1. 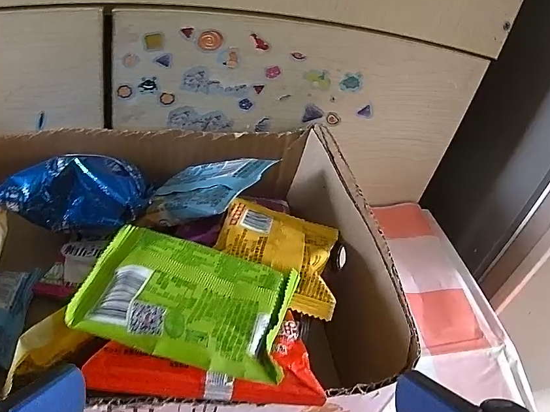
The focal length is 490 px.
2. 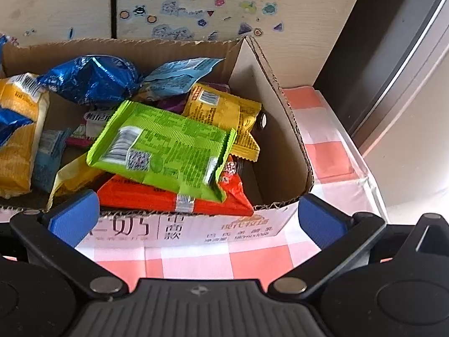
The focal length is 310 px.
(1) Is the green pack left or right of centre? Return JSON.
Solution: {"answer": "left"}
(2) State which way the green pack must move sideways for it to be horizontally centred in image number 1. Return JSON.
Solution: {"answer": "right"}
